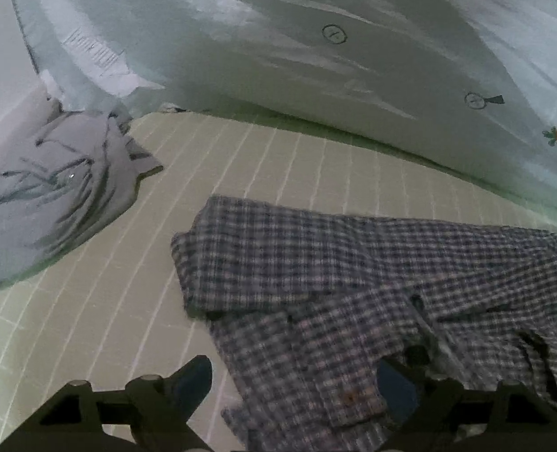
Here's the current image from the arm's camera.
Of point (150, 127) and point (217, 264), which has the smaller depth?
That would be point (217, 264).

For point (198, 175) and point (518, 361), how much farther from the camera is the first in metres?
I'd say 0.185 m.

Estimate depth: point (278, 290). (in metres)
The depth is 0.270 m.

If I'm looking through this camera, how far away is point (555, 112) in metres?
0.305 m from the camera.

What distance separates point (149, 291) from the camera in metres?
It's 0.287 m away.

Please give distance of point (217, 264) from point (150, 127). (in metres)
Roughly 0.331 m in a straight line.

how far between point (555, 112) and point (278, 290)
(in metres)
About 0.425 m.

how far away is point (198, 175) from point (518, 361)
(in metres)
I get 0.412 m.

